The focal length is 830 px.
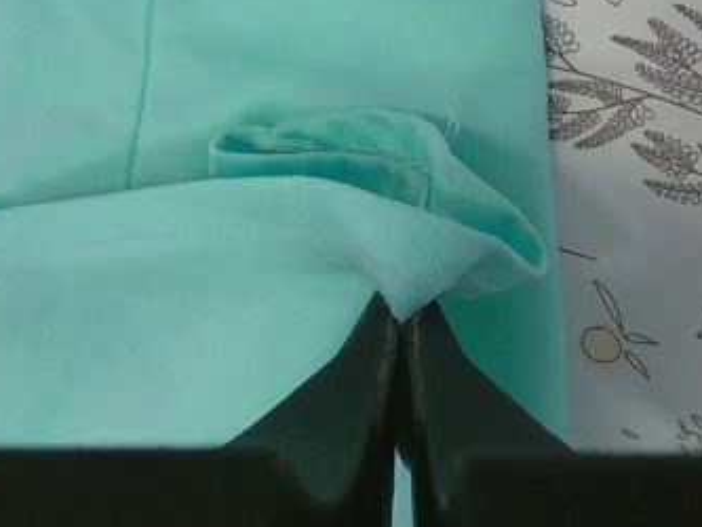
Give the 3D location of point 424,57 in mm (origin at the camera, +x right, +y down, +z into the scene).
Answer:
(15, -43, 171)

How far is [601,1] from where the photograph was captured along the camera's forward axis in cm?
16.1

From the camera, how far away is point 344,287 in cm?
17.7

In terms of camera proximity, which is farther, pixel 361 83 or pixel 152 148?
pixel 152 148

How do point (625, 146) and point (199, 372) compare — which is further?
point (199, 372)

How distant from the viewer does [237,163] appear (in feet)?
0.617

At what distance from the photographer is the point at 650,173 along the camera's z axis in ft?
0.533

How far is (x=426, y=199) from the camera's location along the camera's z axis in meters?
0.165

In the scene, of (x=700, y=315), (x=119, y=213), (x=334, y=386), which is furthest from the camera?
(x=119, y=213)

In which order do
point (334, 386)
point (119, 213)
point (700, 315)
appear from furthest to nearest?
point (119, 213), point (700, 315), point (334, 386)

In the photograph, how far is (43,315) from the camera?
22.2 cm

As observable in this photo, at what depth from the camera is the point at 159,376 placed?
212 mm

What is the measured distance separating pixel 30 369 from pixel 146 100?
82 millimetres

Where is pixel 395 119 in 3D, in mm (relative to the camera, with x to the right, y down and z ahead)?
(9, -30, 170)

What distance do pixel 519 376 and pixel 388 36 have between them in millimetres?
77

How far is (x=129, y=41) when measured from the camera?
20.4 centimetres

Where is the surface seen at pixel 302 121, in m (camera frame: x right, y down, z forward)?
(-0.011, -0.031, 0.182)

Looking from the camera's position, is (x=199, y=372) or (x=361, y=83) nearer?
(x=361, y=83)

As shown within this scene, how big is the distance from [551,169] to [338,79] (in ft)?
0.165

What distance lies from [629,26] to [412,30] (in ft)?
0.146

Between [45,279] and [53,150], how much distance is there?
3.3 centimetres

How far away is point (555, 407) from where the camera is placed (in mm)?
179
